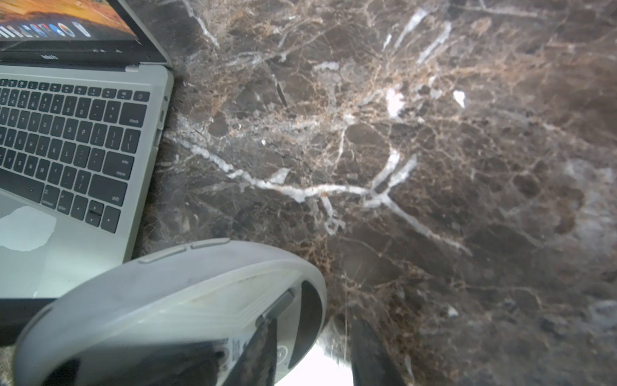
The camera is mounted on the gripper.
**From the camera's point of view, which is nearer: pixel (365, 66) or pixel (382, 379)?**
pixel (382, 379)

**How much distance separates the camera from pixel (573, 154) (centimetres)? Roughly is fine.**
10

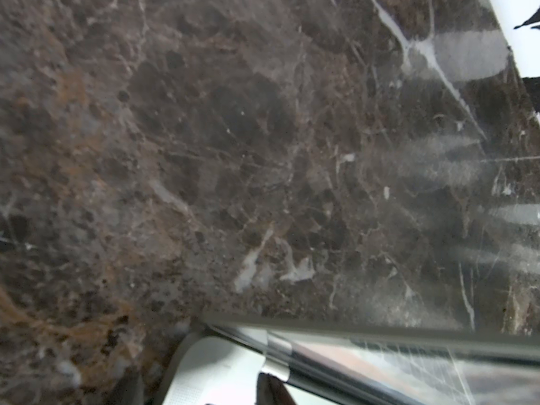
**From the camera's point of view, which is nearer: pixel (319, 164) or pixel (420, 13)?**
pixel (319, 164)

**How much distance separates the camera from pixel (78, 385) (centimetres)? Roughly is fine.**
8

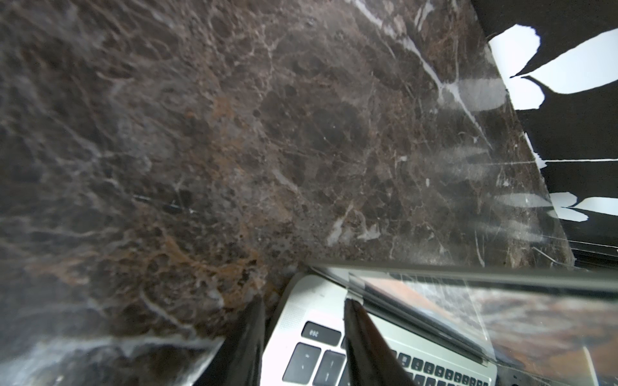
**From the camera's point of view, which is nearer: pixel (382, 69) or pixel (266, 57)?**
pixel (266, 57)

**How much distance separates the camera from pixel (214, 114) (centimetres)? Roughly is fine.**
9

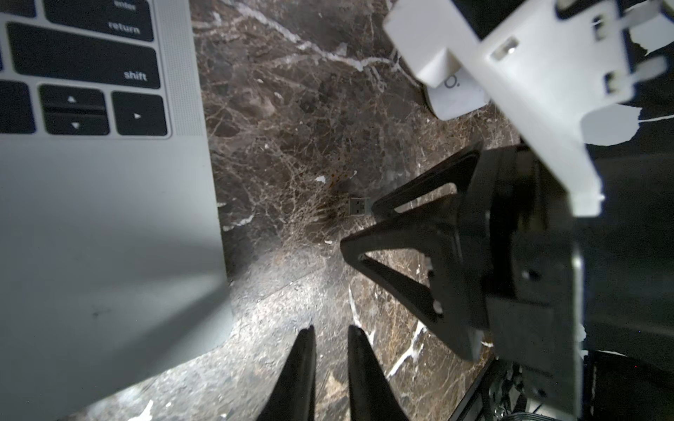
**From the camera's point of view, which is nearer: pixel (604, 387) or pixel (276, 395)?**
pixel (276, 395)

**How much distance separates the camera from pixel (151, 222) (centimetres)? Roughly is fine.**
10

